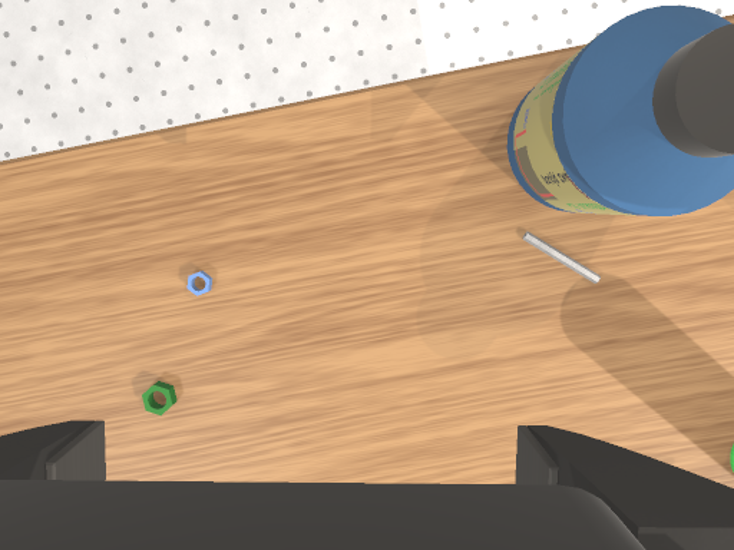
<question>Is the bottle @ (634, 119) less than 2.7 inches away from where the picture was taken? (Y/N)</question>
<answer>N</answer>
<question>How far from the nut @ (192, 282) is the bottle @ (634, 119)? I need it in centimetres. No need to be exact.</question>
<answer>approx. 19 centimetres</answer>
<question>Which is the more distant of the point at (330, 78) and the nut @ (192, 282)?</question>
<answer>the point at (330, 78)</answer>
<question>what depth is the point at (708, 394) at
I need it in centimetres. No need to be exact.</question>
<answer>approx. 28 centimetres</answer>
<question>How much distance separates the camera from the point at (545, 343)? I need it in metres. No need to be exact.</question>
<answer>approx. 0.28 metres</answer>
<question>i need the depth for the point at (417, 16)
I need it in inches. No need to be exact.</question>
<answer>approx. 35 inches</answer>
